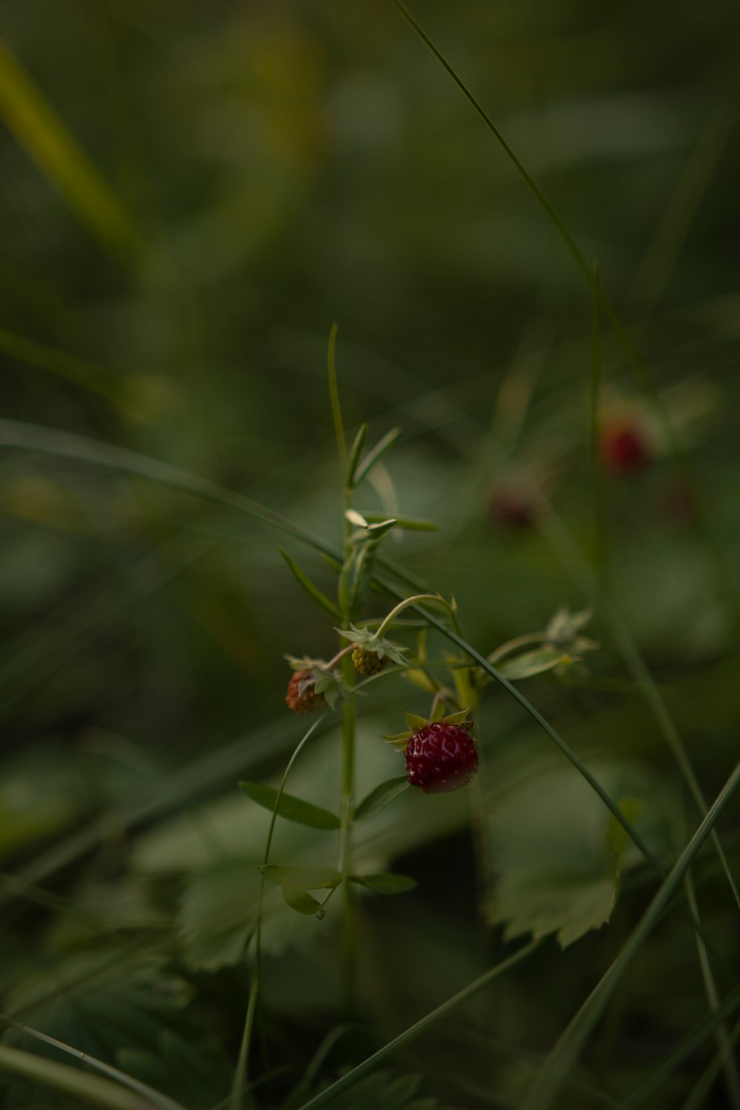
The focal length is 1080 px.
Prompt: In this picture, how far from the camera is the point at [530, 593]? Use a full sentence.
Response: The z-distance from the camera to the point at [530, 593] is 31.3cm.

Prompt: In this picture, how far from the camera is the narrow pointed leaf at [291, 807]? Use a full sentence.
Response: The z-distance from the camera to the narrow pointed leaf at [291, 807] is 17.4cm.

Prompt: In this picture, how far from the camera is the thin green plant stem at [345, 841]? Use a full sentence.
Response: The z-distance from the camera to the thin green plant stem at [345, 841] is 16.4cm.

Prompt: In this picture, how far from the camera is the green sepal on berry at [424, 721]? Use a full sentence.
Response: The z-distance from the camera to the green sepal on berry at [424, 721] is 16.9cm.

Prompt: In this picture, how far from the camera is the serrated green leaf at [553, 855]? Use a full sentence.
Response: The z-distance from the camera to the serrated green leaf at [553, 855] is 23.2cm.

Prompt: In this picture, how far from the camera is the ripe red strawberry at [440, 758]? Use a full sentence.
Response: The z-distance from the camera to the ripe red strawberry at [440, 758] is 16.4cm.

